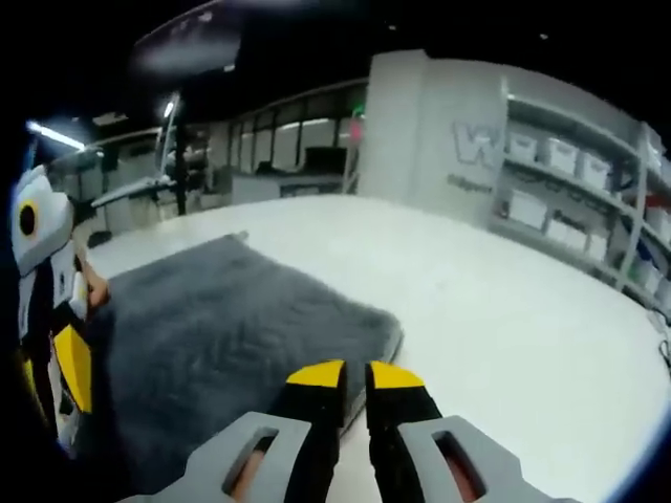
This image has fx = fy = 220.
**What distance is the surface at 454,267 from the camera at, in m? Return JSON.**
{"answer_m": 0.381}

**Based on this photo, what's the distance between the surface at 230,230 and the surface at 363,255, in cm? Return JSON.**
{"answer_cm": 30.4}

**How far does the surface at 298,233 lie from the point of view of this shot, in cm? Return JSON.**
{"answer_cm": 46.0}

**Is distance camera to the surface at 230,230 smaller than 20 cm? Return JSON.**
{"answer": false}

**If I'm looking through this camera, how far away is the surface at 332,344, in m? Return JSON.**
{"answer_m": 0.171}

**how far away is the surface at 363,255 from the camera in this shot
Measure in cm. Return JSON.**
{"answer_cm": 38.6}

